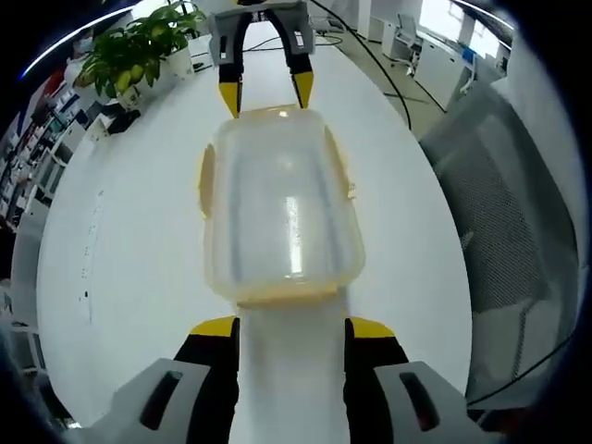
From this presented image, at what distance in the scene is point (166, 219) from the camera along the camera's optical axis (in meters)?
0.218

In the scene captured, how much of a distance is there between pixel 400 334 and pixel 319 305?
0.095 meters

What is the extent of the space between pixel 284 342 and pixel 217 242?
0.125 metres

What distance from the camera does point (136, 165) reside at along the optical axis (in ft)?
0.872

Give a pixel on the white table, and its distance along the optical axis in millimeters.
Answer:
(129, 240), 211 millimeters

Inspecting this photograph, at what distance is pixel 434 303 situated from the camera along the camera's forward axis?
0.540ft

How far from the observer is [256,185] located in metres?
0.226

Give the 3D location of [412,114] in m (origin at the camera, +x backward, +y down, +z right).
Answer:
(-1.407, -1.127, 1.169)

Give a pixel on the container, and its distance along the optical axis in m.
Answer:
[282, 208], 0.214 m

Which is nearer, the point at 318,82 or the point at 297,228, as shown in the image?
the point at 297,228

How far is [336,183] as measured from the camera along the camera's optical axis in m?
0.222

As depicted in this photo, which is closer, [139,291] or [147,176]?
[139,291]

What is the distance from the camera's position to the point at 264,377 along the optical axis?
15.0 centimetres

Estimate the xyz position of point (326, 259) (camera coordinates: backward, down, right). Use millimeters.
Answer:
(-191, 30, 34)

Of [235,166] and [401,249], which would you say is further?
[235,166]

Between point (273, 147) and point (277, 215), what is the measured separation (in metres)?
0.103

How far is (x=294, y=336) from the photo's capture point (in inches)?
6.54

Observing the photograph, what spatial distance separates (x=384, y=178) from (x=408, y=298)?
0.146 meters

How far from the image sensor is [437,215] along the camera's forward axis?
202 mm
